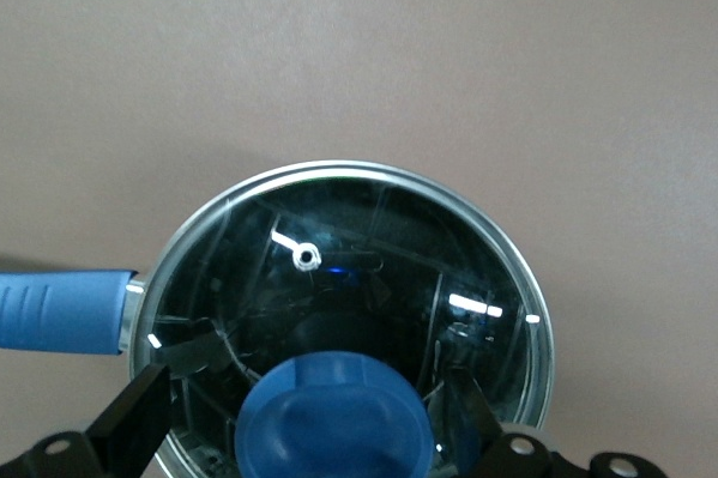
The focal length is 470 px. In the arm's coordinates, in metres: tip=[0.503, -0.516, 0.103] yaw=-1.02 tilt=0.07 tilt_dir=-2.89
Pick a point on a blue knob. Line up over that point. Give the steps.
Blue knob: at (335, 417)
Going straight down, the gripper lands at: (309, 376)
Error right in the image ~ 0.010 m
Error up in the image ~ 0.003 m
Image right, in the arm's axes = (cos(yaw), sin(yaw)) = (cos(-1.02), sin(-1.02)) = (0.523, -0.852)
Image up, in the arm's axes = (-sin(yaw), cos(yaw)) = (0.852, 0.523)
Move = error right * image right + error up * image up = 0.010 * (0.523, -0.852) + 0.003 * (0.852, 0.523) = (0.008, -0.007) m
Target = tip + move = (0.503, -0.516) + (0.008, -0.007) = (0.511, -0.523) m
Distance to move = sqrt(0.008**2 + (-0.007)**2) = 0.011 m
Lined up before moving (within 0.02 m)? 0.011 < 0.02, so yes
